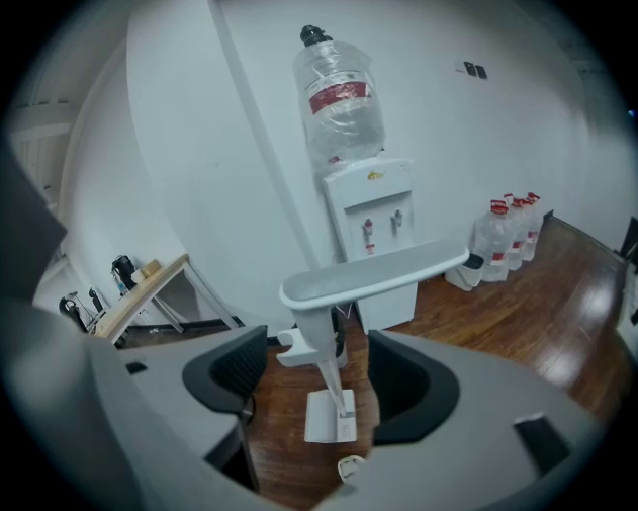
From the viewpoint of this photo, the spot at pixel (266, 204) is 509 millimetres away.
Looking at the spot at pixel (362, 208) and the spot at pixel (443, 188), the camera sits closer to the spot at pixel (362, 208).
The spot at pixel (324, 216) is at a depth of 781 millimetres.
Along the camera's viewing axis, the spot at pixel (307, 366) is 765 millimetres out.
